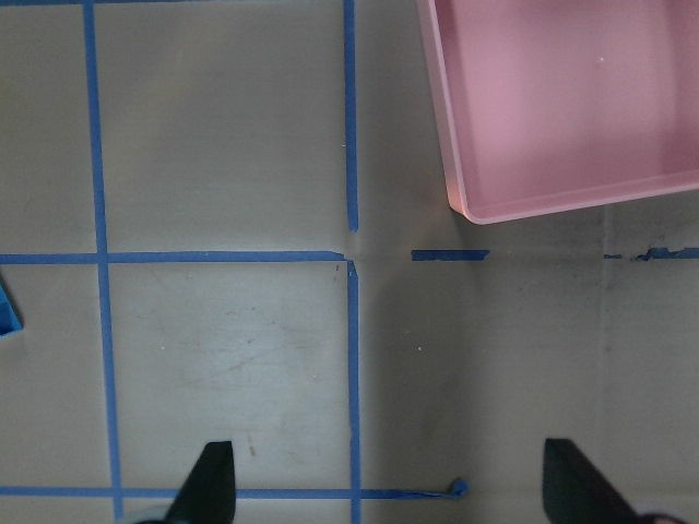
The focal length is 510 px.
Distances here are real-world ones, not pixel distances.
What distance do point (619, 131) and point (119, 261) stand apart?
19.08 inches

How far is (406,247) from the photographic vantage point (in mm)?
482

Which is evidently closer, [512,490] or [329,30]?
[329,30]

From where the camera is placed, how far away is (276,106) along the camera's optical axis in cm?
47.0

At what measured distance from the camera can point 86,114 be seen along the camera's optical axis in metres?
0.47

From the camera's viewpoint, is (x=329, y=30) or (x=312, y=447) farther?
(x=312, y=447)

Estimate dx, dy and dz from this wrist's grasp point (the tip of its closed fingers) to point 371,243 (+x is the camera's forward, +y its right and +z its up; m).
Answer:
(0.321, 0.006, 0.077)

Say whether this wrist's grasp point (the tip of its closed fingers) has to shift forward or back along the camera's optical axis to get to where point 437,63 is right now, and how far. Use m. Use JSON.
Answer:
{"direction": "forward", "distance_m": 0.211}

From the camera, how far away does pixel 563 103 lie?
46.2 cm

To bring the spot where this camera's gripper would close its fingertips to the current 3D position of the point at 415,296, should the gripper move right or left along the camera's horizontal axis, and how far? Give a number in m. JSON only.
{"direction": "right", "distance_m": 0.048}

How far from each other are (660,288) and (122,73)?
1.786 ft

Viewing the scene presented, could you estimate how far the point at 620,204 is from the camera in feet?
1.55

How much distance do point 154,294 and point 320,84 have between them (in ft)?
0.83

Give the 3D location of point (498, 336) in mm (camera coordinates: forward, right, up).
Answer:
(489, 141, -70)

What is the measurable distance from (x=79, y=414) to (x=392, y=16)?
1.598 ft

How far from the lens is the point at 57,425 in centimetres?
50.4

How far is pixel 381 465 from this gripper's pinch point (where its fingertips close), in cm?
37.2

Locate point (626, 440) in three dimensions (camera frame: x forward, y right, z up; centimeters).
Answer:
(49.7, 26.9, -17.4)

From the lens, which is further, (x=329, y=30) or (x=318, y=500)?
(x=318, y=500)

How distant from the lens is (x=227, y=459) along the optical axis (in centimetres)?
13.8

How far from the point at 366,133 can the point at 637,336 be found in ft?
1.06

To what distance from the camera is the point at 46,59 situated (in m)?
0.47

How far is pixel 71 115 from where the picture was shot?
1.553 feet

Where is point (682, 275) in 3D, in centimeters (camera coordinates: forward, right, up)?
(48.0, 31.3, -1.1)

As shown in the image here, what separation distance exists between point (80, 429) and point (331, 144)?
376mm
